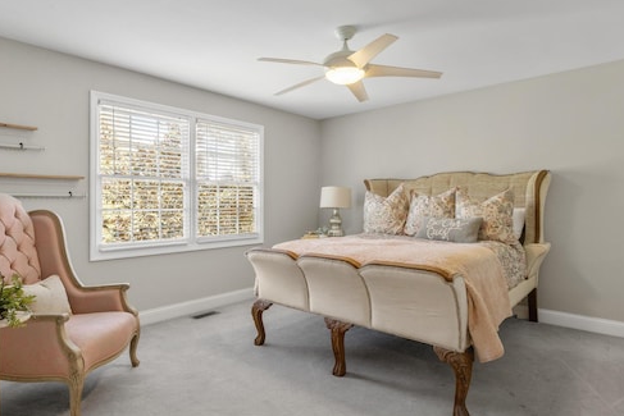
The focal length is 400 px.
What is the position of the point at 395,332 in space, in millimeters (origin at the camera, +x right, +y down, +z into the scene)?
(536, 801, 2595)

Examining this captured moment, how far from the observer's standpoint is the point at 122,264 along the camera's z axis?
3805 millimetres

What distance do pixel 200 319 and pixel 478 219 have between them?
2.92m

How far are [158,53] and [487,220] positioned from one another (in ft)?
10.9

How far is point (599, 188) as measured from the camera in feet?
12.5

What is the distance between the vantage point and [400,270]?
2.43 metres

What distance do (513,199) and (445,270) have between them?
2.16 metres

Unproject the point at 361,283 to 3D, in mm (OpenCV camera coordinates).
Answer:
(335, 509, 2702)

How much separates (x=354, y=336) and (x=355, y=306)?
1036mm

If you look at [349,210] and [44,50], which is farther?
[349,210]

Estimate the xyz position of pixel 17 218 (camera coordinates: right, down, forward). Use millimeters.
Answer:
(-2069, 71, 2752)

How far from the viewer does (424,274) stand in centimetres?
233

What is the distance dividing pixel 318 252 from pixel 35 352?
6.05 feet

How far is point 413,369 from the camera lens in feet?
9.81

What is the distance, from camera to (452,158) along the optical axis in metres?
4.73

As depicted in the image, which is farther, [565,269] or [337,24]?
[565,269]

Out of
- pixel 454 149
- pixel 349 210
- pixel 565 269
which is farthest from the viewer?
pixel 349 210

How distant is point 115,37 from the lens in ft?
10.2

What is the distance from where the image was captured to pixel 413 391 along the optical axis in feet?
8.73

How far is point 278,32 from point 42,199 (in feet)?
7.81

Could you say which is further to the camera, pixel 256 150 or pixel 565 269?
pixel 256 150

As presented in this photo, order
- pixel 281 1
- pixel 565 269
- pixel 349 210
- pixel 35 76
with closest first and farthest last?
pixel 281 1 → pixel 35 76 → pixel 565 269 → pixel 349 210

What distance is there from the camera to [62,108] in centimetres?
339
